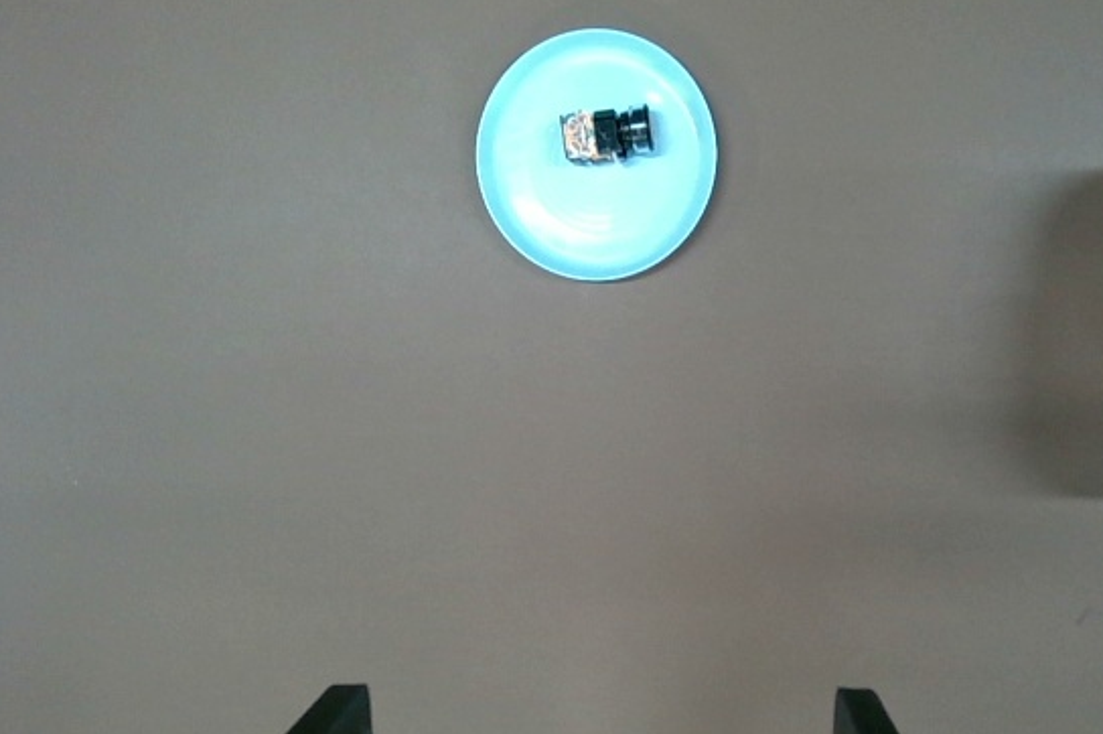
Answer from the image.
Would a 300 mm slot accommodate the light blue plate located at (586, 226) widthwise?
Yes.
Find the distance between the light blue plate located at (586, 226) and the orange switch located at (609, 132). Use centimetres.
7.2 cm.
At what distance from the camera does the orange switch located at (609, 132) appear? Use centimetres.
59.0 cm.
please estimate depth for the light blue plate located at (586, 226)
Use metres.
0.621 m.
